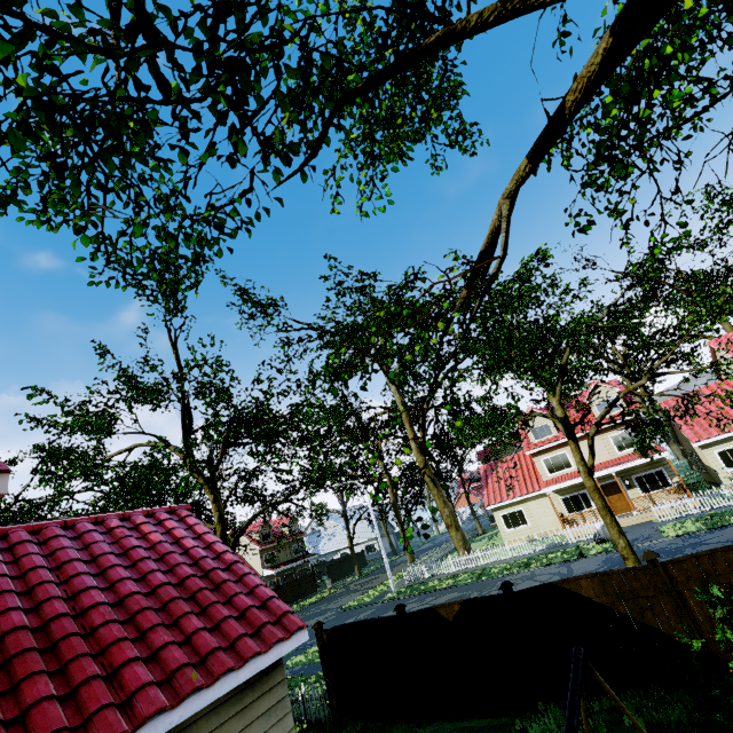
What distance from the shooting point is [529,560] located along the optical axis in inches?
908

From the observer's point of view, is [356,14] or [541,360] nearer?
[356,14]

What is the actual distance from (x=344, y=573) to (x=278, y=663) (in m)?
45.2

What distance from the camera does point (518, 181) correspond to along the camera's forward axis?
3736mm

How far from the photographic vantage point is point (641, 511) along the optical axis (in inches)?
954

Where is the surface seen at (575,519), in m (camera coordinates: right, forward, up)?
(14.59, 25.58, -10.67)

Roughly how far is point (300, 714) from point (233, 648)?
8.15 metres

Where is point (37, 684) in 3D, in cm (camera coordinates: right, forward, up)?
(-414, 461, -400)

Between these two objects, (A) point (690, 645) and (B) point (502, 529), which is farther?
(B) point (502, 529)

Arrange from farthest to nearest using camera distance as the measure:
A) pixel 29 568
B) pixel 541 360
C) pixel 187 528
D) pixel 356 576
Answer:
pixel 356 576 → pixel 541 360 → pixel 187 528 → pixel 29 568

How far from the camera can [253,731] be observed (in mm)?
6156

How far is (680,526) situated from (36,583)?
26.3m

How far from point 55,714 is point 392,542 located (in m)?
54.2

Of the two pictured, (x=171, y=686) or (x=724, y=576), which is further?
(x=724, y=576)

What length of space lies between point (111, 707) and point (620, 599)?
9067mm

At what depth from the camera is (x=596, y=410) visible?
90.8 feet

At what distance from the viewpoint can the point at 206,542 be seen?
8703 millimetres

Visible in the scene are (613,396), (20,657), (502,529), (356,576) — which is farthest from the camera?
(356,576)

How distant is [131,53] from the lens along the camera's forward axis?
6.11ft

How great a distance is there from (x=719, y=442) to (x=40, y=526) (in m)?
34.6

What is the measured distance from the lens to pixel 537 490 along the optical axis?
29484mm

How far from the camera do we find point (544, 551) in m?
24.3

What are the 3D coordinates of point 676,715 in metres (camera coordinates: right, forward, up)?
(5.44, 6.43, -6.12)
